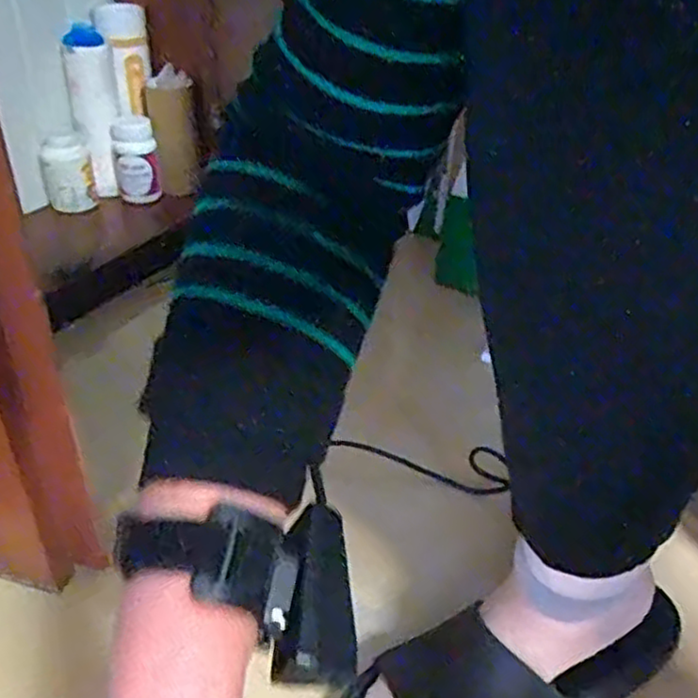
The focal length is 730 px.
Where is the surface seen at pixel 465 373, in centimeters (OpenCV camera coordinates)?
(12.1, 2.6, 75.4)

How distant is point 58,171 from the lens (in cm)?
105.8

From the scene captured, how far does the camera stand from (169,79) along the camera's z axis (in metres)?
1.111

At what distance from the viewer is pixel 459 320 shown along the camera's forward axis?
2.456 ft

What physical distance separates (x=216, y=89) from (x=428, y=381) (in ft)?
2.175

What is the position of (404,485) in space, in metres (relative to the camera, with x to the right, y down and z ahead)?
(0.052, 0.129, 0.675)

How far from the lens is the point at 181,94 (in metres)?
1.122

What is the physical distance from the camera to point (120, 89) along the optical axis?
108.4cm

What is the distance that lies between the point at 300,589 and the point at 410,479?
1.330 feet

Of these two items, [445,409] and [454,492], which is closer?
[454,492]

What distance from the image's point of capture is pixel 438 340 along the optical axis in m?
0.744

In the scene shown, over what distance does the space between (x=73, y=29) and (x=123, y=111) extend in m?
0.122

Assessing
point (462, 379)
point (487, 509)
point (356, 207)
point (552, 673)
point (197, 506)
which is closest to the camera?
point (197, 506)

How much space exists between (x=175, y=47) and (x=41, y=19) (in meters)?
0.193

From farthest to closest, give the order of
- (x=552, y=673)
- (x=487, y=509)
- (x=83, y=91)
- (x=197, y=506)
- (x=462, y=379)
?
(x=83, y=91) → (x=462, y=379) → (x=487, y=509) → (x=552, y=673) → (x=197, y=506)

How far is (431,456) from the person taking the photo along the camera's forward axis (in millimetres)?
746

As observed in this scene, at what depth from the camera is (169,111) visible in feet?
3.675

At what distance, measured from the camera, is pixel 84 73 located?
105.7 centimetres

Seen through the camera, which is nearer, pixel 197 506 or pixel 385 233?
pixel 197 506

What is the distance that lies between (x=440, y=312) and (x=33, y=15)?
68.3 cm

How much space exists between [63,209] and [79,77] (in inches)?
7.26

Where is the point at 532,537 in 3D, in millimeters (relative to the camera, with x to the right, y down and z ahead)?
(102, 105, 400)

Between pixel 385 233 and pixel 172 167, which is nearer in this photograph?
pixel 385 233
